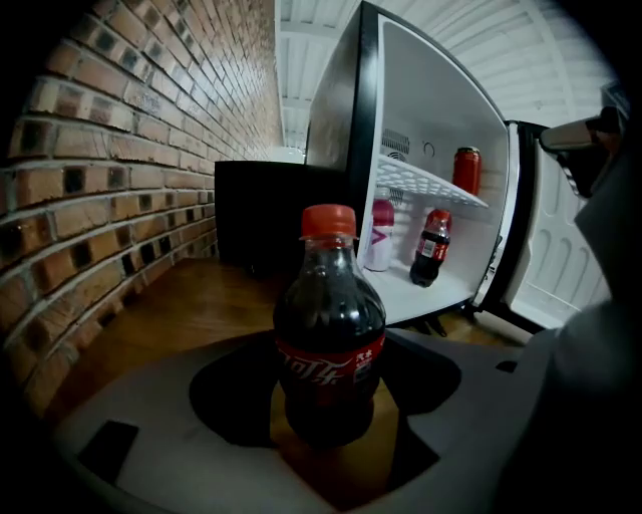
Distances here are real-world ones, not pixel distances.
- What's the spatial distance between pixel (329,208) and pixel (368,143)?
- Around 0.077 meters
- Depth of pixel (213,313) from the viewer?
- Around 0.229 meters
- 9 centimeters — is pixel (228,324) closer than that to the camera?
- No
